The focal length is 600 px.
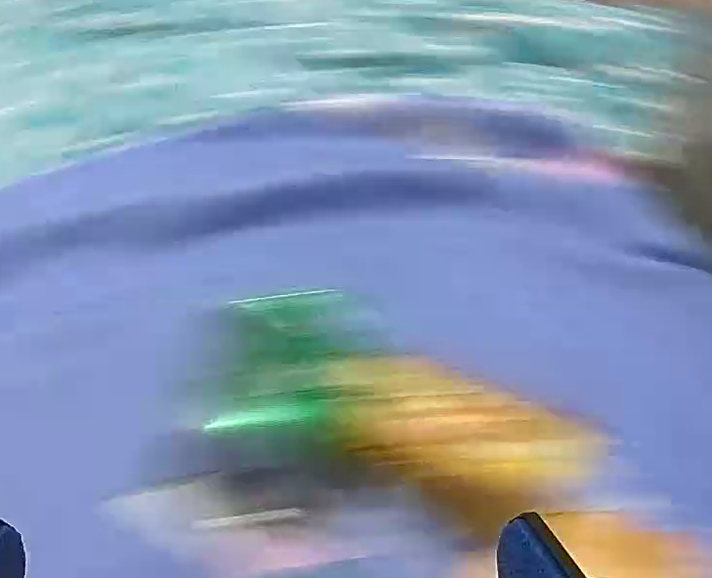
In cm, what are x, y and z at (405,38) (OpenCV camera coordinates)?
(7.6, -34.1, 76.9)

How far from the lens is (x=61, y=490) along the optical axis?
245 mm

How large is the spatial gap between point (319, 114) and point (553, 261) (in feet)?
0.78

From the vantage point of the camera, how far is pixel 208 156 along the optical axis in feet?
1.49

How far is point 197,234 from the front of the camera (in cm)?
40.1

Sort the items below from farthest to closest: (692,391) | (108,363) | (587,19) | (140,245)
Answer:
1. (587,19)
2. (140,245)
3. (692,391)
4. (108,363)

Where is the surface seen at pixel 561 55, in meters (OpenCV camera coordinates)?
(0.297, -0.334, 0.774)

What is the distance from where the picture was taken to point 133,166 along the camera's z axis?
43.7 cm

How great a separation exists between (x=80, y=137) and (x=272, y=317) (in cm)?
39.1

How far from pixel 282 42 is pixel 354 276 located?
45.0cm

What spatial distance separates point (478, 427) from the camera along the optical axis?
250mm

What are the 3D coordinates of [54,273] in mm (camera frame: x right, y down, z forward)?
(-195, -14, 357)

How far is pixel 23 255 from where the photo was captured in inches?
14.29

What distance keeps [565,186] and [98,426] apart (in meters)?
0.41

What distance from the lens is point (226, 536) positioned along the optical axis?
24.1cm

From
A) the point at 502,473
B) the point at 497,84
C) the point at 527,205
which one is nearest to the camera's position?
the point at 502,473

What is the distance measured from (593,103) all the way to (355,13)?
1.340ft

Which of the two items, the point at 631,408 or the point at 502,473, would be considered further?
the point at 631,408

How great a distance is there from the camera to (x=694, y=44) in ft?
1.66

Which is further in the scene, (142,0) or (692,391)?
(142,0)

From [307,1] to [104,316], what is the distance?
2.482ft

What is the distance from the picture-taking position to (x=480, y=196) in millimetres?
469

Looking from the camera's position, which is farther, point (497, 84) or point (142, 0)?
point (142, 0)
